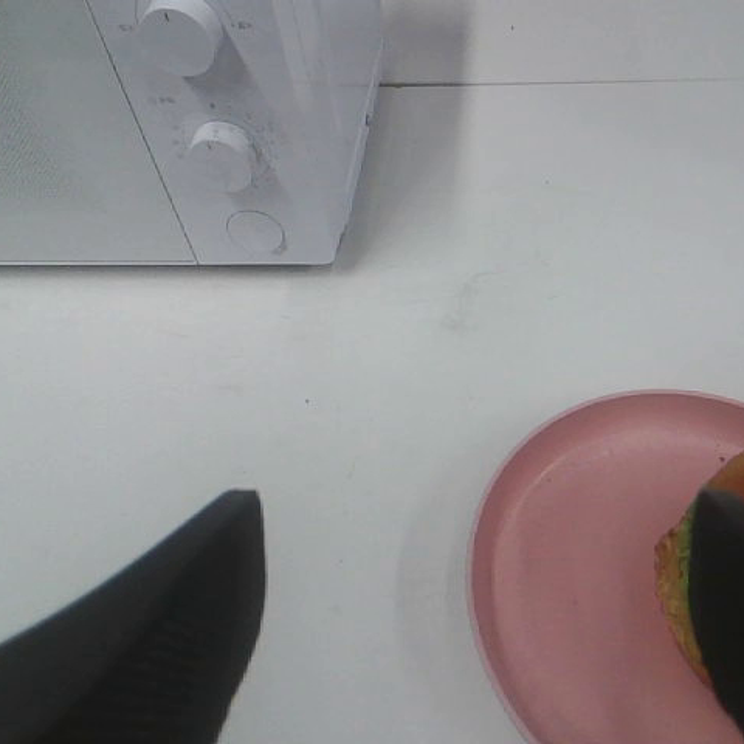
**Question:** Please say distance from gripper finger tip until the microwave at (160, 130). A rough figure will do. Tell me briefly.
**Answer:** roughly 399 mm

**Question:** sideways and vertical correction to aim the gripper at the pink plate at (588, 667)? A rough figure will do. Answer in a sentence.
**Answer:** Move 53 mm right and 192 mm down.

**Question:** Ignoring left-right and up-down, how far ahead of the fingers along the approach axis is the pink plate at (588, 667)? A rough figure will do. Tell me briefly.
**Answer:** Something like 175 mm.

